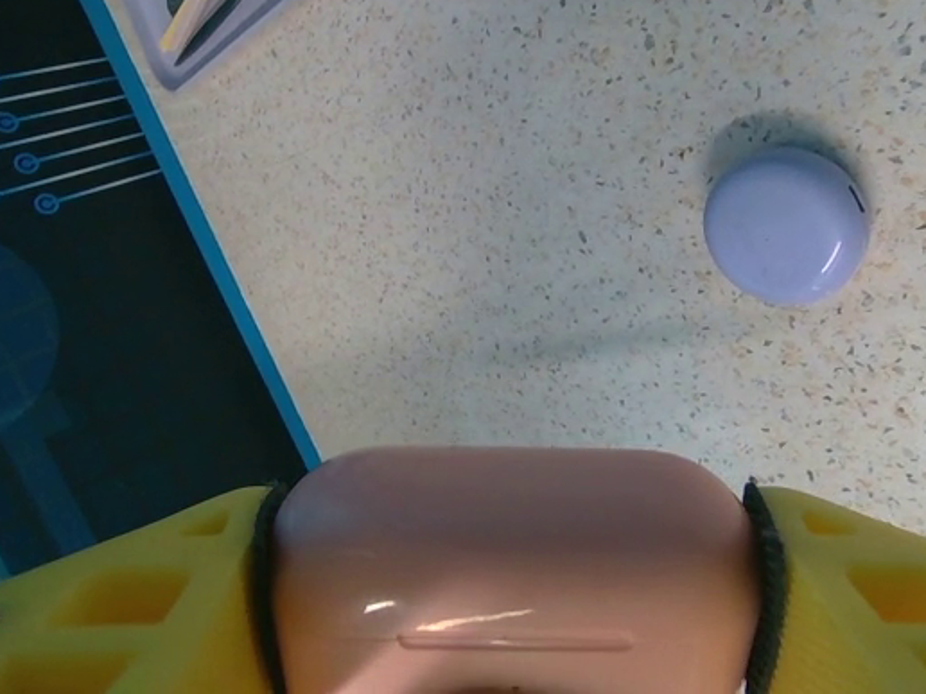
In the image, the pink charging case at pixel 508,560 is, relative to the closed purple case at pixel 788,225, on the left.
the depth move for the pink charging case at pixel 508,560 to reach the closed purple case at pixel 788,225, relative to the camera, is farther
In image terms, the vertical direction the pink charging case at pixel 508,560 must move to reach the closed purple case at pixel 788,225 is up.
